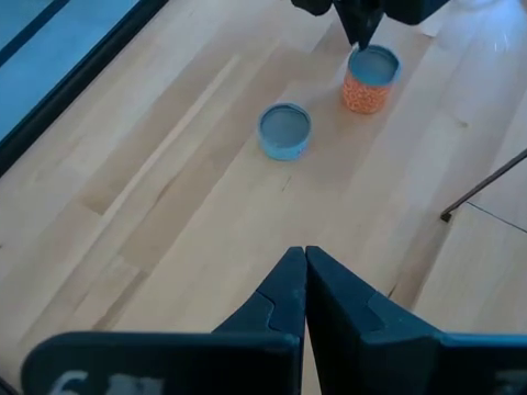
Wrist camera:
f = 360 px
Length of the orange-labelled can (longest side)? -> Approx. 83 millimeters.
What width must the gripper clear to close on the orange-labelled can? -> Approx. 57 millimeters.
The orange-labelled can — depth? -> Approx. 435 millimeters.
